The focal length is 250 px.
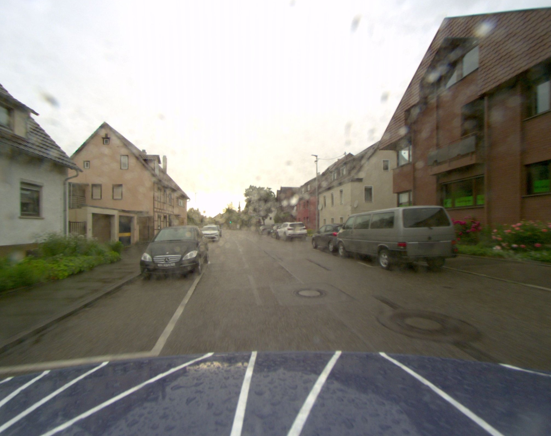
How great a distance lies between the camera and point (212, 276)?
26.0ft

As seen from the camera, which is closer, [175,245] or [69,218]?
[175,245]

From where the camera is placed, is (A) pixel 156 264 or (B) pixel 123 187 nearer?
(A) pixel 156 264

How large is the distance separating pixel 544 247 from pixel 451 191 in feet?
19.2

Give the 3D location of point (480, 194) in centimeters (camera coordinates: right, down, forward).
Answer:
(1028, -114, 1362)

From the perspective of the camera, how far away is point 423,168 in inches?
585

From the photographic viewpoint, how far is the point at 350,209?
77.6 ft

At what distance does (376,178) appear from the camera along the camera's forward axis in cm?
2390

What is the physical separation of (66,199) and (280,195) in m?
52.5

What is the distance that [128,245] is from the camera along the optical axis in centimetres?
1722

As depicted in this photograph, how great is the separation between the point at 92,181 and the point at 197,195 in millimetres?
28361

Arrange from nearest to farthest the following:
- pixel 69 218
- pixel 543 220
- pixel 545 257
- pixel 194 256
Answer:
pixel 194 256 < pixel 545 257 < pixel 543 220 < pixel 69 218

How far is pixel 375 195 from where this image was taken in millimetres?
23835

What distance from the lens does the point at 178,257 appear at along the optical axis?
707cm

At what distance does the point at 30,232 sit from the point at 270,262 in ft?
30.8

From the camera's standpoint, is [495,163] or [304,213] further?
[304,213]

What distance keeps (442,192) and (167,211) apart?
23.9m

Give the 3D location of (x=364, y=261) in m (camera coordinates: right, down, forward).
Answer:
(3.60, 1.82, 10.59)

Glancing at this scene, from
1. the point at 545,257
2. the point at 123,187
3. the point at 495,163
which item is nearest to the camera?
the point at 545,257

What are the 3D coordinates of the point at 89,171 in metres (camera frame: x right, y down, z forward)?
(-16.91, -4.24, 21.33)

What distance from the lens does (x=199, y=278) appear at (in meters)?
7.46

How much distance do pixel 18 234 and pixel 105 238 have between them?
6.19 m

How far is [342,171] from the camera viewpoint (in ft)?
88.7
